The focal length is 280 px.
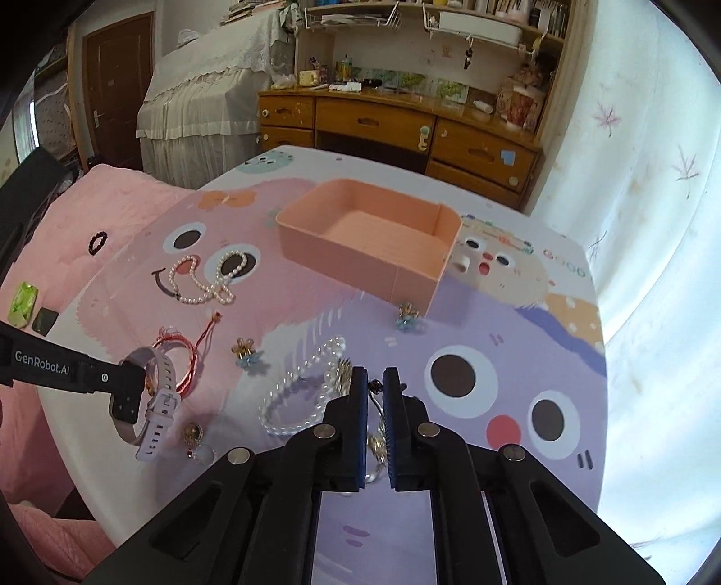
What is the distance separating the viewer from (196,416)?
17.3 cm

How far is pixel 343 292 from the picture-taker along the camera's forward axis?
0.871ft

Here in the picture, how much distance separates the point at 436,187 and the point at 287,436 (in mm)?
431

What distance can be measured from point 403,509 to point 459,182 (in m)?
0.935

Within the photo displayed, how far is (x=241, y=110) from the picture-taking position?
961 mm

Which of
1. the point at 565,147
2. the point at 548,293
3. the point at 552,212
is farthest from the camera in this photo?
the point at 552,212

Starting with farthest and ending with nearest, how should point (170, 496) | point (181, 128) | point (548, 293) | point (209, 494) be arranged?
point (181, 128) > point (548, 293) > point (170, 496) > point (209, 494)

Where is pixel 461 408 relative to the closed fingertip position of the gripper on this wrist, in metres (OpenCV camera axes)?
(0.069, 0.042, 0.072)

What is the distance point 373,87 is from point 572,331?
4.252ft

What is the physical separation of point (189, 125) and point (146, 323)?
60.80 inches

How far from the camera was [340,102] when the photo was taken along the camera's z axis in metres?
0.809

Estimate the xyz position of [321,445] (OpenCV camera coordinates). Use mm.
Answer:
(-14, 36, 65)

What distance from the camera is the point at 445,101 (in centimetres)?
91.0

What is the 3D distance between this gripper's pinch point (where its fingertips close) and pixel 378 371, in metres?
0.089

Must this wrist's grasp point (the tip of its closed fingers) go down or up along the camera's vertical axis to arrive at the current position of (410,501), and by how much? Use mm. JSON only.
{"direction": "down", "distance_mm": 95}

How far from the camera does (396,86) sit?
1.085 metres

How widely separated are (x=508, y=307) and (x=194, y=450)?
0.324m

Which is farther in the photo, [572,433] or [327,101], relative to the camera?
[327,101]

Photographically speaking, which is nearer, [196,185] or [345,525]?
[345,525]

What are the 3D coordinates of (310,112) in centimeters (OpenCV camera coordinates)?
(-25.2, -79.3, 88.4)

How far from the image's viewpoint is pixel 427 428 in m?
0.072

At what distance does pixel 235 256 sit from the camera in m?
0.284

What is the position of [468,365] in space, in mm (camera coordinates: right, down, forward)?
(83, 48, 228)

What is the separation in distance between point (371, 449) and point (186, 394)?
155 millimetres

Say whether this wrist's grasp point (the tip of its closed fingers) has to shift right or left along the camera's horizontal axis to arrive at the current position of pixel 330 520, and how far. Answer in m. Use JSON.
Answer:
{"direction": "left", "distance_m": 0.029}

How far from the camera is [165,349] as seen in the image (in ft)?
0.667

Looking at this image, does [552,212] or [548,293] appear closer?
[548,293]
